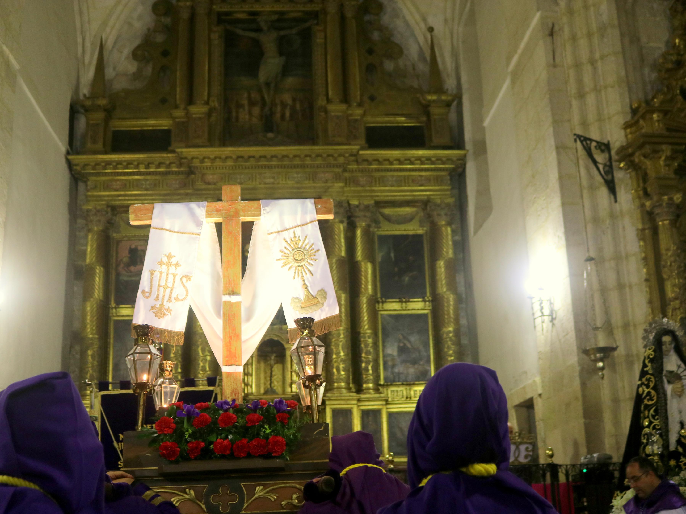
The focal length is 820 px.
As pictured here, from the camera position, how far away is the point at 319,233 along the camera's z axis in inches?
358

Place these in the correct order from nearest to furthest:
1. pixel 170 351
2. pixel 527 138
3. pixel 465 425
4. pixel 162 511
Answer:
pixel 465 425 → pixel 162 511 → pixel 527 138 → pixel 170 351

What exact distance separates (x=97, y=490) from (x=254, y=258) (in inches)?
226

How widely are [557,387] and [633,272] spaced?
1.86 m

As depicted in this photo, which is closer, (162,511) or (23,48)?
(162,511)

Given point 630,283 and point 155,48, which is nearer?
point 630,283

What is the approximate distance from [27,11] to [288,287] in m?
8.02

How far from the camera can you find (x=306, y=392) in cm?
619

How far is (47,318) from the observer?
13.9 meters

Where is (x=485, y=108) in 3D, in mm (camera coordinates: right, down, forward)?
(2591, -2710, 15028)

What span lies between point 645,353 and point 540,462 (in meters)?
3.91

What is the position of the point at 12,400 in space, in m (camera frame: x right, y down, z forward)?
(-1.04, 0.45, 2.57)

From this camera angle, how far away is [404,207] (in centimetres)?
1621

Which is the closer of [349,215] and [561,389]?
[561,389]

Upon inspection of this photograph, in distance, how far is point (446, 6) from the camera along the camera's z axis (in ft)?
56.0

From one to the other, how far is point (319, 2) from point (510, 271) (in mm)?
7507

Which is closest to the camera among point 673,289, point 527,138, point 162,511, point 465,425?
point 465,425

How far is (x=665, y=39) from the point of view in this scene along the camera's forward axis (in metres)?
10.6

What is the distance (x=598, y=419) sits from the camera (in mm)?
9608

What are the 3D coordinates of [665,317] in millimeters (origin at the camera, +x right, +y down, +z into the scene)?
(3582, 673, 9175)

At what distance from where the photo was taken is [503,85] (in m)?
13.7

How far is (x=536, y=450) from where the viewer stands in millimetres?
12068

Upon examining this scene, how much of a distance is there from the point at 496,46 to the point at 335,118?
138 inches
